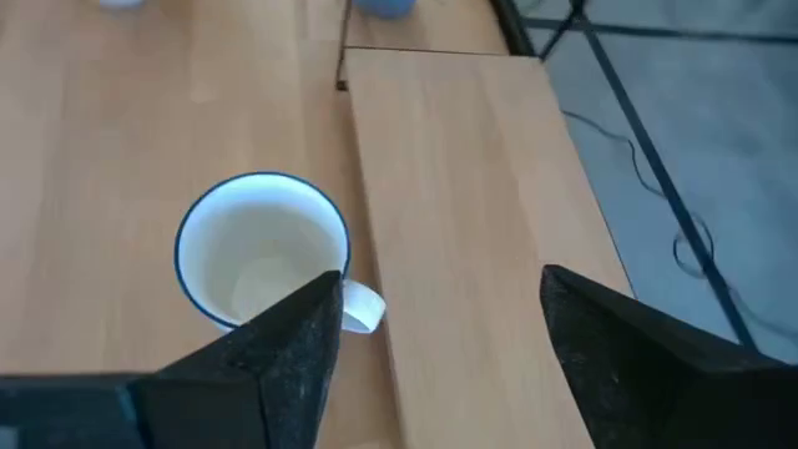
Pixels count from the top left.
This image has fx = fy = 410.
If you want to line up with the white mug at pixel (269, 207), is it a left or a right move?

Left.

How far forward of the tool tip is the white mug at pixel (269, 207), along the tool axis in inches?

4.7 in.

